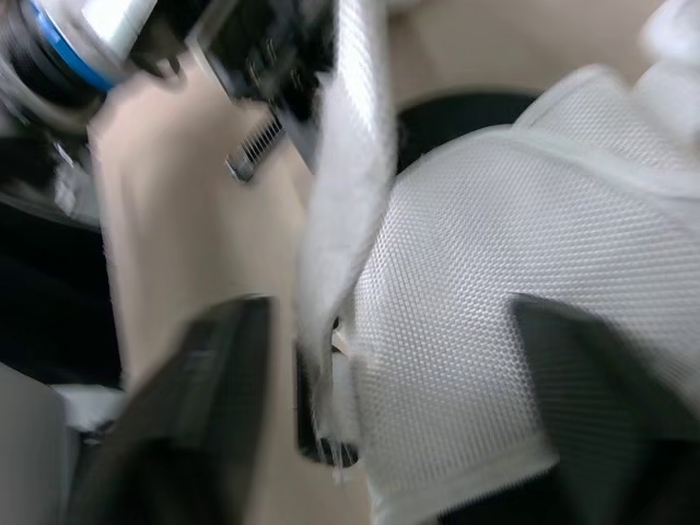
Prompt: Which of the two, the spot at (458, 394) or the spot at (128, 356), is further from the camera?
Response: spot at (128, 356)

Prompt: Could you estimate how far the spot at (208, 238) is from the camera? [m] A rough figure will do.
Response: 0.23

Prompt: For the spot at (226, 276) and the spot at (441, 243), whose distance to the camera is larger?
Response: spot at (226, 276)

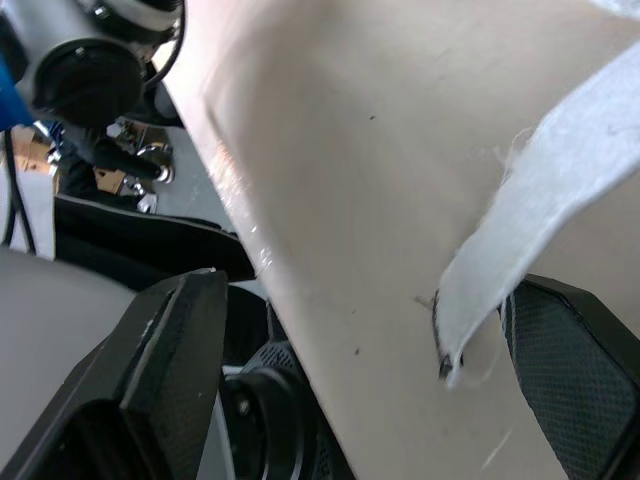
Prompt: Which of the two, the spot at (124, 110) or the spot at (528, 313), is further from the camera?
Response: spot at (124, 110)

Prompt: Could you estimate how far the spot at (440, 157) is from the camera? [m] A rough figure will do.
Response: 0.13

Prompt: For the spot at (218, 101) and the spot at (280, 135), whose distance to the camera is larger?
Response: spot at (218, 101)

